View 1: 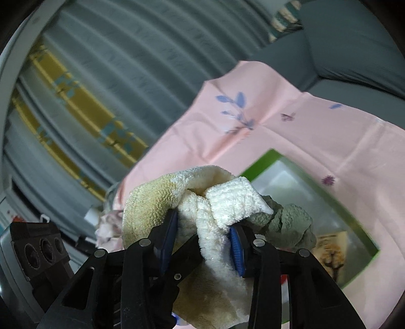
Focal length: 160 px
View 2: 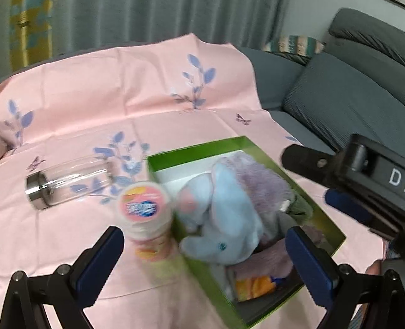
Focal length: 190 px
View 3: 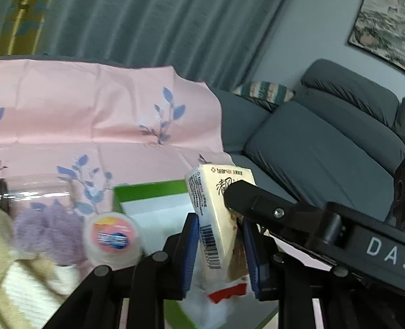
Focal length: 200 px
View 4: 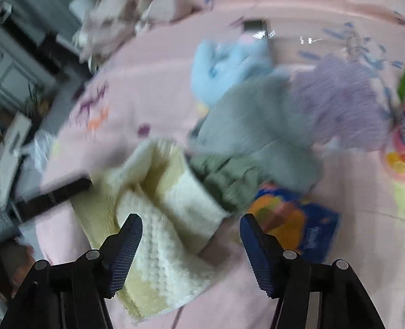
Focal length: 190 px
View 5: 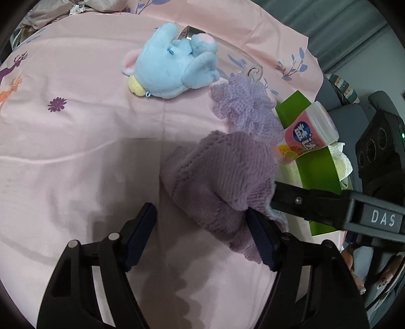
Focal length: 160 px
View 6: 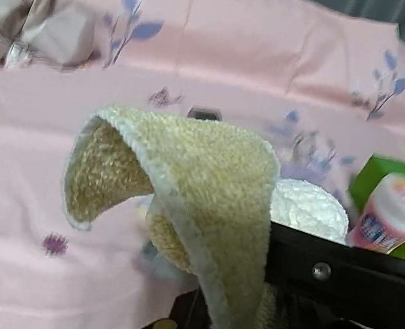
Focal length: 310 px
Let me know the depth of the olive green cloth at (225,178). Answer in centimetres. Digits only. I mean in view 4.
15.5
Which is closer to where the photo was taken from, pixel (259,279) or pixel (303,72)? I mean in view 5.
pixel (259,279)
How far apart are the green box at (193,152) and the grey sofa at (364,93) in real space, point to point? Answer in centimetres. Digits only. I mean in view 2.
69.0
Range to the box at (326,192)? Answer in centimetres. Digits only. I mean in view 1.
14.8
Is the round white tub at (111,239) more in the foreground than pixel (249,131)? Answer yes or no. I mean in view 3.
Yes
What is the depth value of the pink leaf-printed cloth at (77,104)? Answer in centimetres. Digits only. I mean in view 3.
44.1
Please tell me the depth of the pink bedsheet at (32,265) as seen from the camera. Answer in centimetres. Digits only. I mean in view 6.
22.4
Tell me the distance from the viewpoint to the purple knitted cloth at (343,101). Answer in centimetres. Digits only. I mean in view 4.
13.2
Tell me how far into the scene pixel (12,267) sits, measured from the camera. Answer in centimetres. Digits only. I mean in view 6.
21.7
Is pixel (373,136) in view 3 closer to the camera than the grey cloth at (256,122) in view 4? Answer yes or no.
No
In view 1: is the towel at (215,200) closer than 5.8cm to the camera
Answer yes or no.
No
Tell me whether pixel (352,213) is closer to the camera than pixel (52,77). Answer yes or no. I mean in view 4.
Yes
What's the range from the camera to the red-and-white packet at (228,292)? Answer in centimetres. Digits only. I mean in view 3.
24.9
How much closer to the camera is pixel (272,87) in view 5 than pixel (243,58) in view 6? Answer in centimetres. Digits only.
24.0
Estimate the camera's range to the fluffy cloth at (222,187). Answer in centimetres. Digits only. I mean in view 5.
9.1
